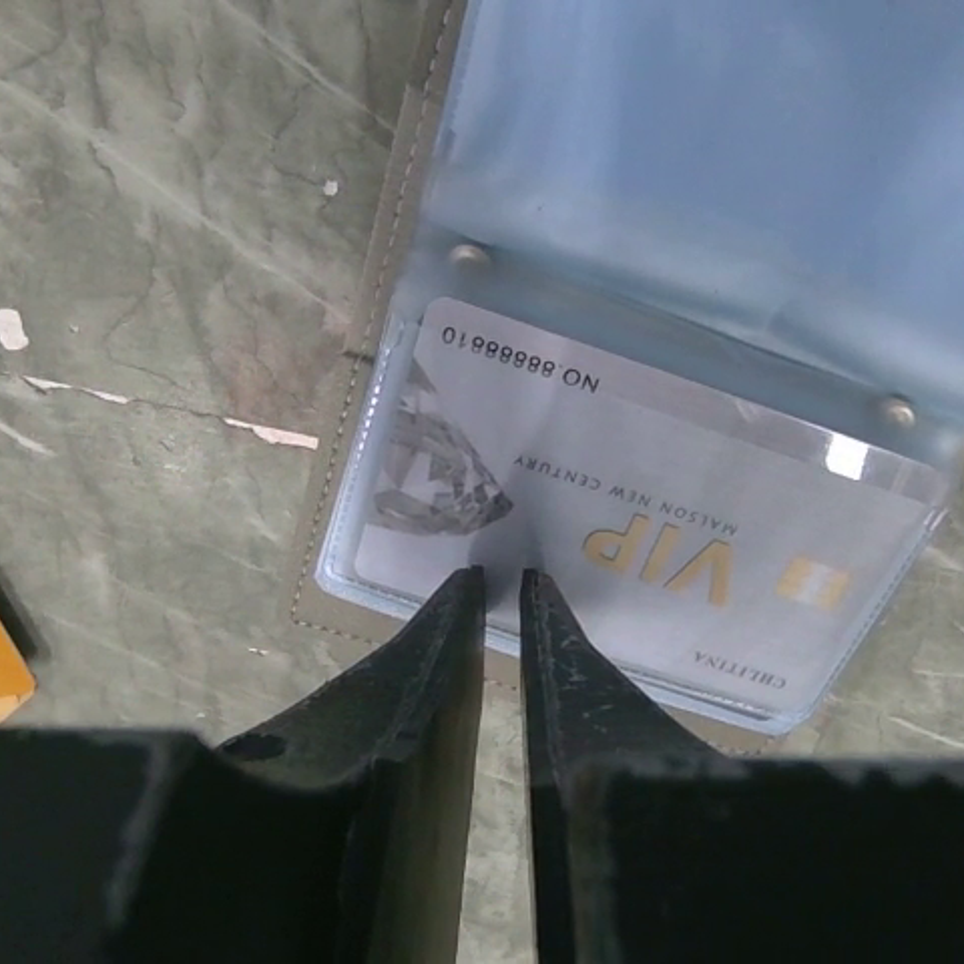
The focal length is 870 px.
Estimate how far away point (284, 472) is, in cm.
15.5
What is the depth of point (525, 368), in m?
0.13
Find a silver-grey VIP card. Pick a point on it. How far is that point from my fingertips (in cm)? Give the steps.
Where the fingertips would meet: pixel (502, 589), depth ≈ 14.9 cm
Silver-grey VIP card: pixel (726, 527), depth ≈ 14.4 cm
Forward = object depth − fingertip depth = 14.4 − 14.9 = -0.5 cm
Right of the fingertips ≈ 3.7 cm
Down from the fingertips ≈ -1.1 cm
Straight-line distance = √(forward² + right² + down²) = √((-0.5)² + 3.7² + (-1.1)²) = 3.9 cm
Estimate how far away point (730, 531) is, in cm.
14.4
